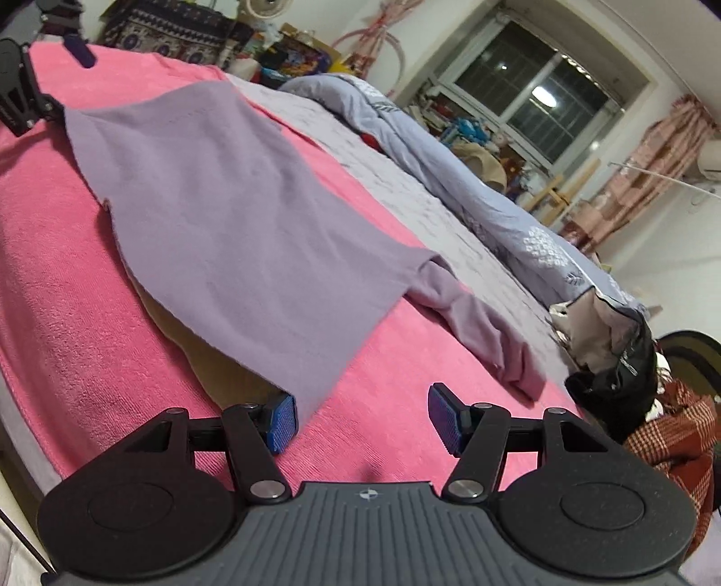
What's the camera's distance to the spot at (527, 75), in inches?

94.9 inches

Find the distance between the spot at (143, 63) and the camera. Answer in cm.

38.0 centimetres

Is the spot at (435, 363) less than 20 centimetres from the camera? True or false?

false

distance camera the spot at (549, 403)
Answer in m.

0.491 metres

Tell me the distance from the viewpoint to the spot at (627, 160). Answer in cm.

169.5 centimetres

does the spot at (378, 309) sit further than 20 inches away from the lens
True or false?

false

